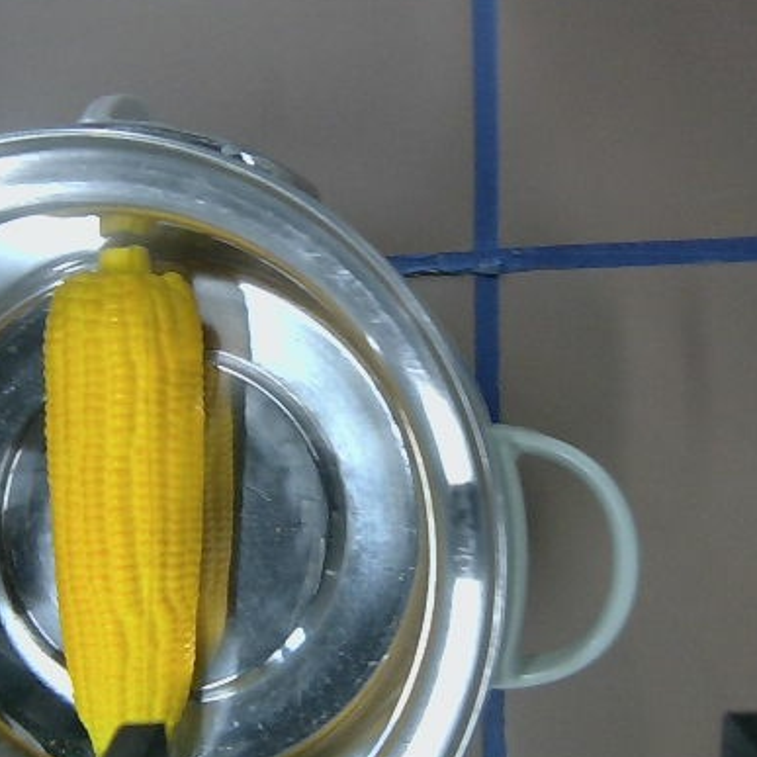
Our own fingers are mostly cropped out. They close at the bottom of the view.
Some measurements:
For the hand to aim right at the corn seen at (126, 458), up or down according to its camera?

Move the hand up.

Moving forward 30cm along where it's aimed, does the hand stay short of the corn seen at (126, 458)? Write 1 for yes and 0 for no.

0

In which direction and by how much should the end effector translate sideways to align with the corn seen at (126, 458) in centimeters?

Estimate: 9.2cm to the left.

